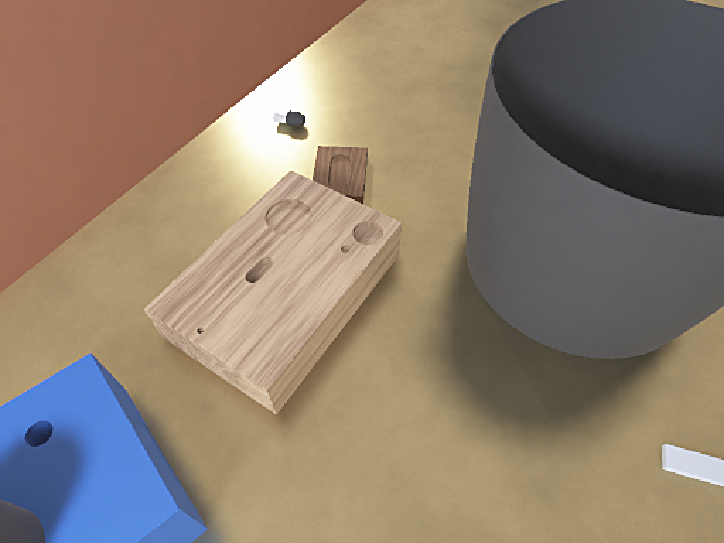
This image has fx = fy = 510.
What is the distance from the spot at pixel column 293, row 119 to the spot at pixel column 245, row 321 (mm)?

267

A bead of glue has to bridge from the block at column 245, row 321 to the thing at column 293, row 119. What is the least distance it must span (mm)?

108

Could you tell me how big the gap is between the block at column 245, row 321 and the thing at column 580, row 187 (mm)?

53

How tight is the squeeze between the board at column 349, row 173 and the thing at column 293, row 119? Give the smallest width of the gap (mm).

44

